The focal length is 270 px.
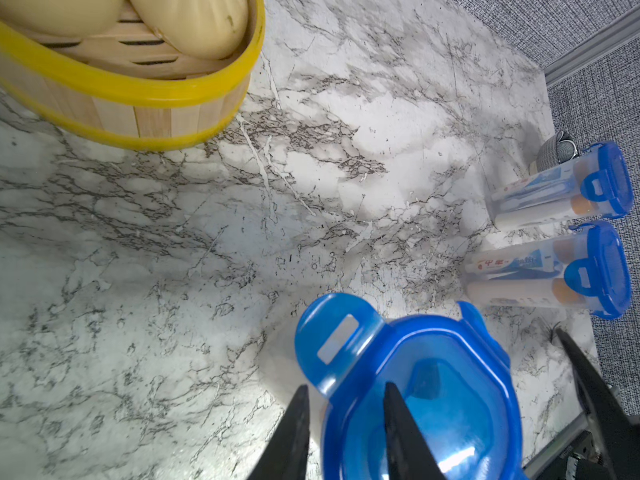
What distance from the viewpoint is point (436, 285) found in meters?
0.32

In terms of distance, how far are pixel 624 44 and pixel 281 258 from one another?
2.844 ft

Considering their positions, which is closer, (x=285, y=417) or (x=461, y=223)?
(x=285, y=417)

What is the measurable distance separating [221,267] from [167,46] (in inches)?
5.70

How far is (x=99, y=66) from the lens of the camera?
0.567 ft

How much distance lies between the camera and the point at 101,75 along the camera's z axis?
5.56 inches

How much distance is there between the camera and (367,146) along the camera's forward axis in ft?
0.97

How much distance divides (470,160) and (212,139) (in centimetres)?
36.1

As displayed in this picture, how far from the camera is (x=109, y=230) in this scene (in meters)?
0.18

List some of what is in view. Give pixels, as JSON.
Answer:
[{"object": "blue clip lid", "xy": [427, 375]}]

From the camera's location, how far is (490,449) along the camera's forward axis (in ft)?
0.32

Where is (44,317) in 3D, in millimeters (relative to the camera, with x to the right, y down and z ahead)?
(-152, 41, 162)

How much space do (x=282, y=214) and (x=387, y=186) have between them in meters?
0.13

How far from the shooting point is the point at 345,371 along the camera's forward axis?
8.8cm

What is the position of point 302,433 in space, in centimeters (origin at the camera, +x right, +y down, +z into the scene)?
(-0.5, 5.0, 7.4)

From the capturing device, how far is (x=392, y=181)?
306mm

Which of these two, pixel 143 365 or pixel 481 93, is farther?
pixel 481 93

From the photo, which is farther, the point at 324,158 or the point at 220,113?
the point at 324,158
